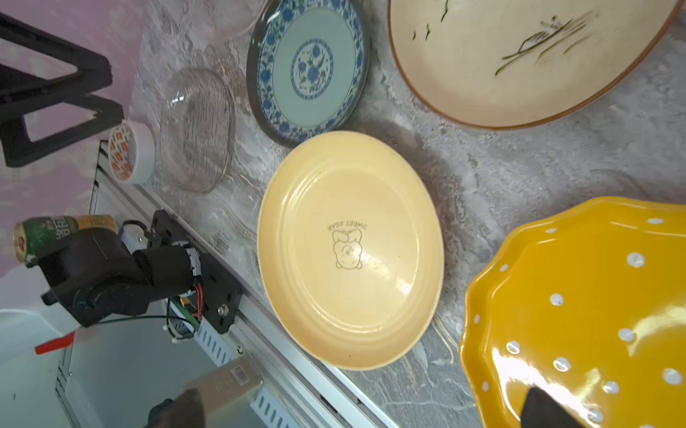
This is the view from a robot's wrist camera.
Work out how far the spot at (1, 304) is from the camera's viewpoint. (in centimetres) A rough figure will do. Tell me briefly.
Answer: The camera sees the spot at (1, 304) at a depth of 32 centimetres.
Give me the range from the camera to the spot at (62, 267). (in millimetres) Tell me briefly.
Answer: The depth of the spot at (62, 267) is 345 millimetres.
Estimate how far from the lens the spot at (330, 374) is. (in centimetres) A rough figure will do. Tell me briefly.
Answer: In camera coordinates, the spot at (330, 374) has a depth of 35 centimetres.
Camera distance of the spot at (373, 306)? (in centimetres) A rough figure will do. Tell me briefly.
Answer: From the lens, the spot at (373, 306) is about 31 centimetres away.
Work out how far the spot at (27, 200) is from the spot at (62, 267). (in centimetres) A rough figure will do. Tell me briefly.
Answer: The distance from the spot at (27, 200) to the spot at (62, 267) is 33 centimetres.
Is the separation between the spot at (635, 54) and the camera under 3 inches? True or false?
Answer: False.
